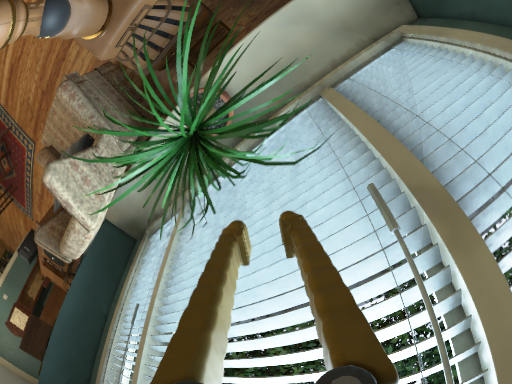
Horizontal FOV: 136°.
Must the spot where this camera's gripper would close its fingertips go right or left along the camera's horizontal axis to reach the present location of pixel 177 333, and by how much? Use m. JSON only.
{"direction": "left", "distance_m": 0.044}

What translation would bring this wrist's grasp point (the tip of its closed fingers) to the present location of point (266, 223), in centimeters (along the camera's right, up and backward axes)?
(1.9, -3.8, -34.5)

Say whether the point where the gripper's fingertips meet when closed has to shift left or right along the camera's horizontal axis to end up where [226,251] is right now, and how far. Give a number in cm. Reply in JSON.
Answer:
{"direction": "left", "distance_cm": 3.3}

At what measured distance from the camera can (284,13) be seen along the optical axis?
67.4 centimetres

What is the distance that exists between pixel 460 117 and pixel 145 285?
54.26 inches

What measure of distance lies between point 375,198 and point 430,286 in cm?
16.1

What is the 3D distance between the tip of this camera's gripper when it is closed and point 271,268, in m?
0.25

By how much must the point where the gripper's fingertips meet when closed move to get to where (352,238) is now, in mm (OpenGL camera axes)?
(172, -41, -142)

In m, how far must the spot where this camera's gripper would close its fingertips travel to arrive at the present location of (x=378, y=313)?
0.22

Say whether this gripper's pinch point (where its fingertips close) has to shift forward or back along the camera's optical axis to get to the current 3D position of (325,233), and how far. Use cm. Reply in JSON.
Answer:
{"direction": "forward", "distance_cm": 19.2}

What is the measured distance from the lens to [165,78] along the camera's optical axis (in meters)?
1.25

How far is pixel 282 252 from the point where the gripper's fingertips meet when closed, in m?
0.26

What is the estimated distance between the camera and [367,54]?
668 mm

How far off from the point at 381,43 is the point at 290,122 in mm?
541

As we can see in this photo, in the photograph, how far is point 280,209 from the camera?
1.793 feet

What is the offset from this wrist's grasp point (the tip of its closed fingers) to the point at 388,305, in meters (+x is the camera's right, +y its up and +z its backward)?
(0.179, -0.115, -0.008)

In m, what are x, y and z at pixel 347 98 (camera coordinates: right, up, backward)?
(0.315, 0.321, -0.646)

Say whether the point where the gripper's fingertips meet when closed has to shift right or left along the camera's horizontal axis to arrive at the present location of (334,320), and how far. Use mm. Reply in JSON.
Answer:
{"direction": "right", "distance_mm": 21}

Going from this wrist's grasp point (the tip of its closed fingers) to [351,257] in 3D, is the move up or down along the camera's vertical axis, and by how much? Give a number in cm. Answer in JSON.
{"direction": "down", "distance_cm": 7.0}

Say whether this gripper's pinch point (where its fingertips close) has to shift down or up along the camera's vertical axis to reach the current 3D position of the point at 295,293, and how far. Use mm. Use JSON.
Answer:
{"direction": "down", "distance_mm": 140}
